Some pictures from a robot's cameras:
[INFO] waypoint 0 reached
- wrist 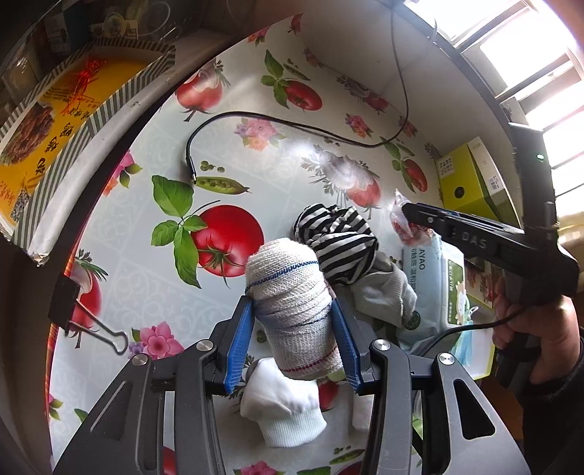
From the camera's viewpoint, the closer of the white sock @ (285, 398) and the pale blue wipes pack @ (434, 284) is the white sock.
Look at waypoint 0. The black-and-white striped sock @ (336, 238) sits 19 cm from the camera.
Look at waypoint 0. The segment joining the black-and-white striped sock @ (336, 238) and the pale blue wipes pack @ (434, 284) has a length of 14 cm.
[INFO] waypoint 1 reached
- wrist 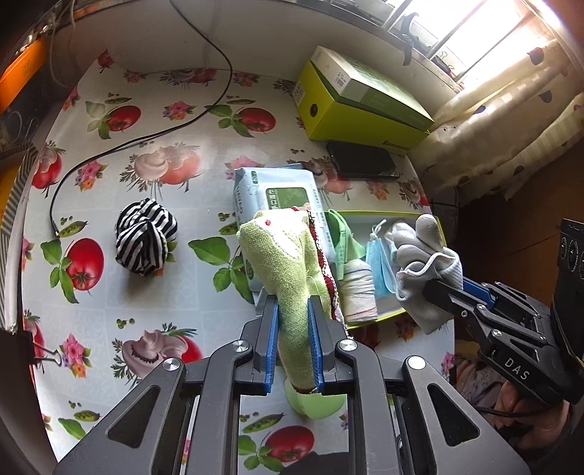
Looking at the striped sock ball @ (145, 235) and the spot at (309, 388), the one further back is the striped sock ball @ (145, 235).
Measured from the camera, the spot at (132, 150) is 26 cm away.
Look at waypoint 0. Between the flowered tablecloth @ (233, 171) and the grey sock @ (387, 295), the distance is 20 cm.
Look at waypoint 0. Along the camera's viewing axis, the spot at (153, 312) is 16 cm out.
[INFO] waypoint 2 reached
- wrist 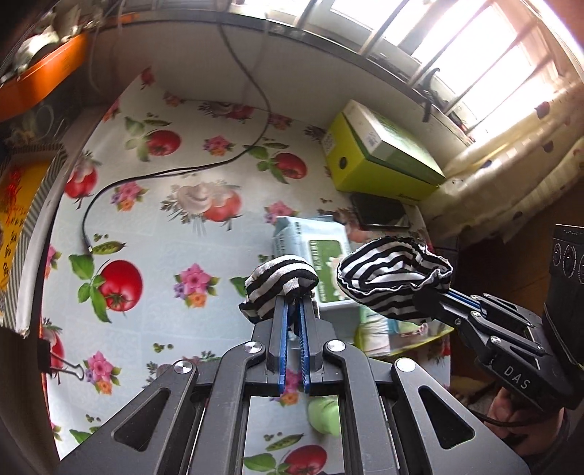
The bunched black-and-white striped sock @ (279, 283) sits 12 cm from the camera.
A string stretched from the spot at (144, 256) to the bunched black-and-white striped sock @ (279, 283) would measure 23 cm.
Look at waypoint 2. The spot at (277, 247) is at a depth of 31 cm.
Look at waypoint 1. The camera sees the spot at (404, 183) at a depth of 44 cm.
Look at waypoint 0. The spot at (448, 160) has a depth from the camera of 38 cm.
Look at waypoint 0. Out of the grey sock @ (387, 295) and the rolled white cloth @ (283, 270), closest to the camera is the rolled white cloth.
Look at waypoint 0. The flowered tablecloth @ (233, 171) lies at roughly 22 cm from the camera.
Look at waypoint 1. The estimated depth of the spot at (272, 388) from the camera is 23 cm.
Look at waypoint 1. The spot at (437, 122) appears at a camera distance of 42 cm.
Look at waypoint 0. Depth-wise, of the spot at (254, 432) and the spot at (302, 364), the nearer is the spot at (302, 364).
